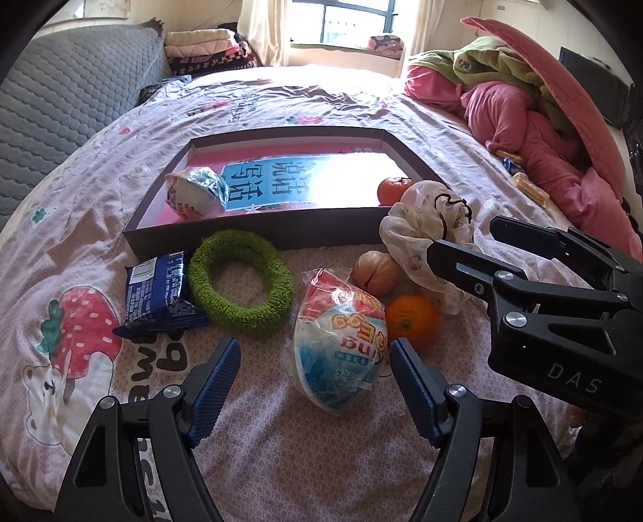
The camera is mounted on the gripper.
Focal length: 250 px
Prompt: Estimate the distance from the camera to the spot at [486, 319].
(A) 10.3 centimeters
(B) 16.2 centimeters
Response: B

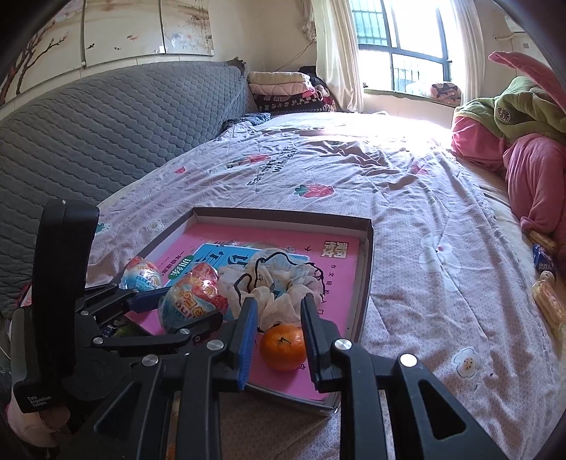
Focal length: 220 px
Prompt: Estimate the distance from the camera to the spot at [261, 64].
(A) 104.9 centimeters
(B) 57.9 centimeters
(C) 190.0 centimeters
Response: C

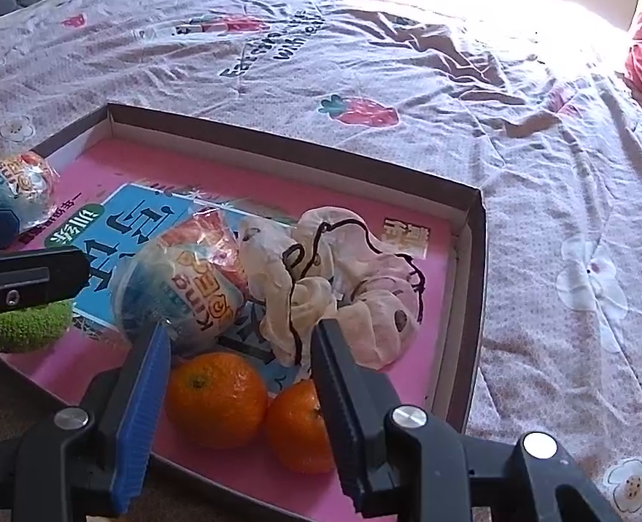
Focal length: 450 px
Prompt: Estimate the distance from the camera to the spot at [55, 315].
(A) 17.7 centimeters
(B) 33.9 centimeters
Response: A

